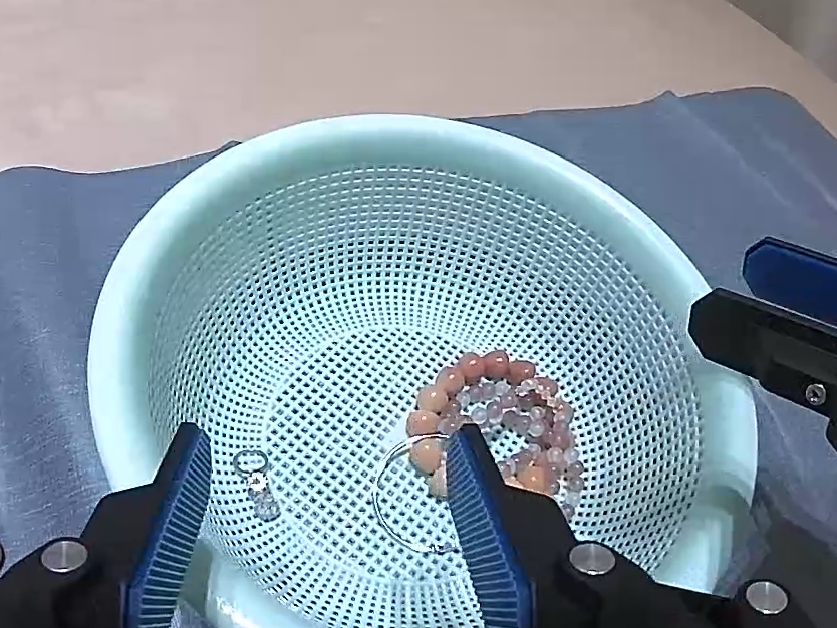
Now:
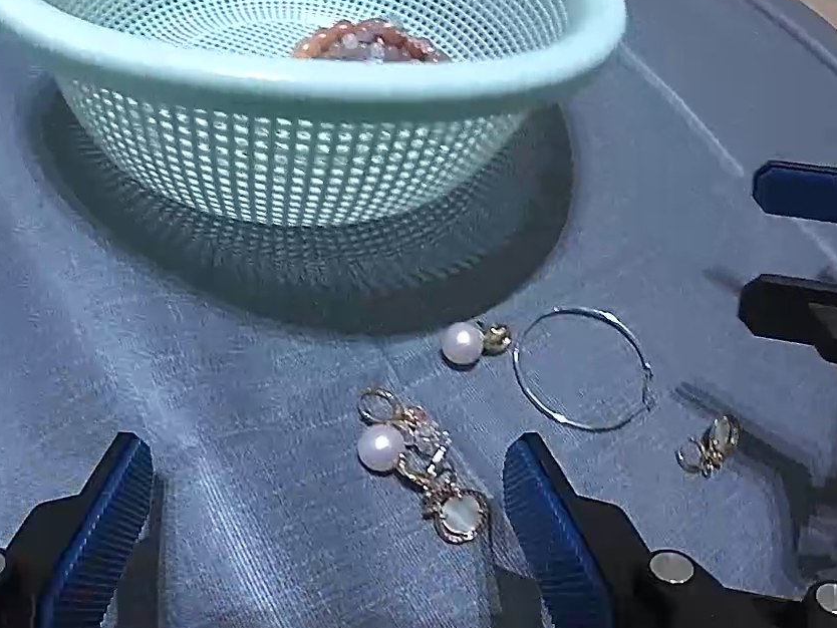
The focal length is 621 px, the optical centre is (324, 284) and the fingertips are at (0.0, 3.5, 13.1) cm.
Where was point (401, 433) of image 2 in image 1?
out of view
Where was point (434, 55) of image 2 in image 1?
[556, 408]
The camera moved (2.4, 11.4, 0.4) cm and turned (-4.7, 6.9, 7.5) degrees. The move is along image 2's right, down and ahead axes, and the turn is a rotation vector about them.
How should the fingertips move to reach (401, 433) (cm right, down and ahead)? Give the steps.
Same point in image 1: out of view, so can't triangulate
Estimated depth ≈ 15.4 cm
Right of the camera = (x − centre x) × depth / focal length = (401 − 324) × 15.4 / 621 = 1.9 cm
Down from the camera = (y − centre y) × depth / focal length = (433 − 284) × 15.4 / 621 = 3.7 cm
From the fingertips = (right, down, depth) − fingertips = (1.9, 3.7, 15.4) − (0.0, 3.5, 13.1) = (1.9, 0.2, 2.3) cm
Between the fingers? no
